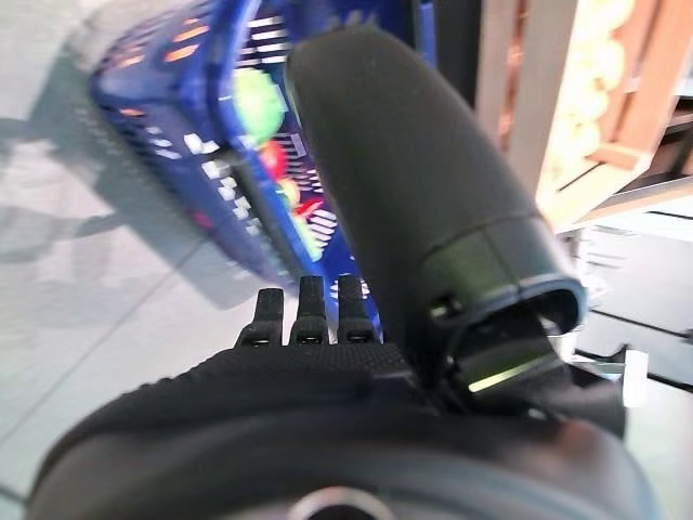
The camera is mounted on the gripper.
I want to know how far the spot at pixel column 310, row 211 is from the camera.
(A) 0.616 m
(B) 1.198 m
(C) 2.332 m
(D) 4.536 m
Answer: A
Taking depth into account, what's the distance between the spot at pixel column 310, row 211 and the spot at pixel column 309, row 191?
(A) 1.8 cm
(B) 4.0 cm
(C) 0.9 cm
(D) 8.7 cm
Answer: B
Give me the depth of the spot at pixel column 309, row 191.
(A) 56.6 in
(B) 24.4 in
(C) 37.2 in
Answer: B
